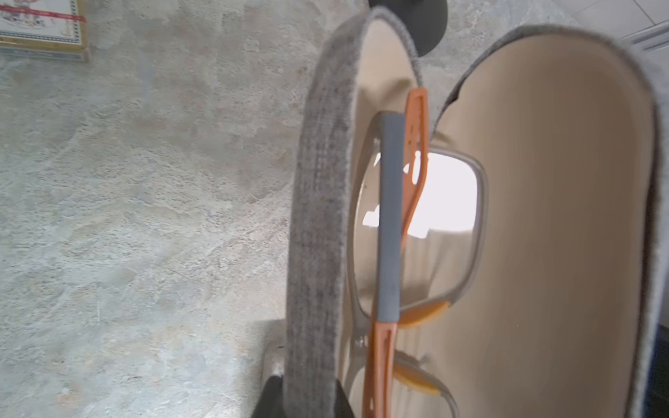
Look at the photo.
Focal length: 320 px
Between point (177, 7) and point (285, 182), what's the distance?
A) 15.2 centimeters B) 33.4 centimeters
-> A
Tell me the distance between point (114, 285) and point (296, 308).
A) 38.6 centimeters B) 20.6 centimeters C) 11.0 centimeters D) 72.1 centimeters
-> B
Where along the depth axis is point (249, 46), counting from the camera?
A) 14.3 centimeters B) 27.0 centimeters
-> B
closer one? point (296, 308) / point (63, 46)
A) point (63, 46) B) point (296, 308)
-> B
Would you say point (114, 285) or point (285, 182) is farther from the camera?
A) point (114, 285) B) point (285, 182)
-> B
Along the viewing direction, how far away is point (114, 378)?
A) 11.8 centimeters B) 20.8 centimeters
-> B
